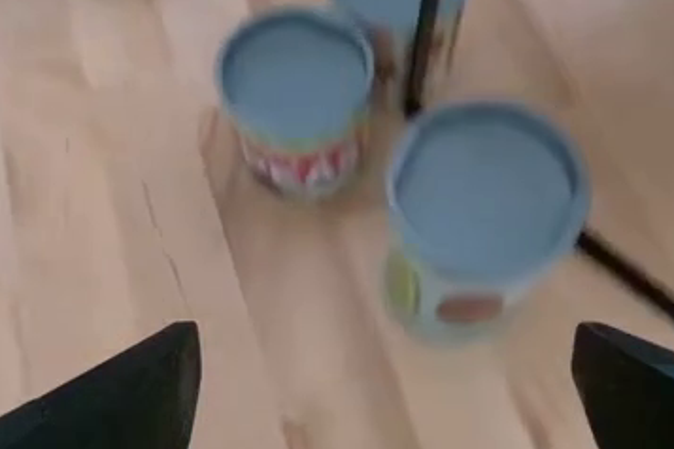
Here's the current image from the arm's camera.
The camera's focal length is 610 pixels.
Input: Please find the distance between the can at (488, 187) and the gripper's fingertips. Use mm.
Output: 105 mm
